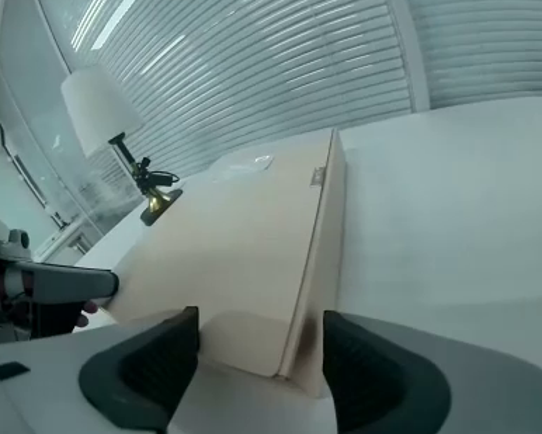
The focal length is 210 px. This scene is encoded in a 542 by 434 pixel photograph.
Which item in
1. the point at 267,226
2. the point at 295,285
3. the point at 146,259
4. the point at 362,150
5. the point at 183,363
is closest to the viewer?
the point at 183,363

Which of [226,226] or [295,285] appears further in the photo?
[226,226]

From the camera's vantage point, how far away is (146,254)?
20.8 cm

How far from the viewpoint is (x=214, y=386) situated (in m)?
0.155

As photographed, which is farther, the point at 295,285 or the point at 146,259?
the point at 146,259

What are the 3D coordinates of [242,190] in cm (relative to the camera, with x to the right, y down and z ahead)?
(-2.8, -2.6, 20.6)

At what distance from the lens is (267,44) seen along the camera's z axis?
39.6 cm

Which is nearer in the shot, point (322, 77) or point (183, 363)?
point (183, 363)

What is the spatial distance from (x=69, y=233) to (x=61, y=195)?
14.44 inches

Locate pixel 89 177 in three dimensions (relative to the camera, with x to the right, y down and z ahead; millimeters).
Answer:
(-1117, -233, 1034)

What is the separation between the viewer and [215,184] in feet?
0.821

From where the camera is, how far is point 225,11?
0.363 metres

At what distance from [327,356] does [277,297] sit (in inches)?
1.59

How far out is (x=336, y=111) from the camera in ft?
1.488

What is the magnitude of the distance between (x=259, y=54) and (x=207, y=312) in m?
0.529

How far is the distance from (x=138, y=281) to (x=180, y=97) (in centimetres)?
58.4

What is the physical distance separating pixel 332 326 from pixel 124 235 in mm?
621

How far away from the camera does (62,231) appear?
1.601 metres

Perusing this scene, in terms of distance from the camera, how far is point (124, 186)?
0.950m

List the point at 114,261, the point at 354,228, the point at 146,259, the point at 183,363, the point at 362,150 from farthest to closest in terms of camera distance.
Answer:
the point at 114,261 > the point at 362,150 > the point at 354,228 > the point at 146,259 > the point at 183,363

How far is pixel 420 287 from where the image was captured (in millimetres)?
150

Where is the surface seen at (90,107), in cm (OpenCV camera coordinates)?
(-36.3, -22.0, 31.3)

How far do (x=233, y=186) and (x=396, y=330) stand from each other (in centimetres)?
19.2
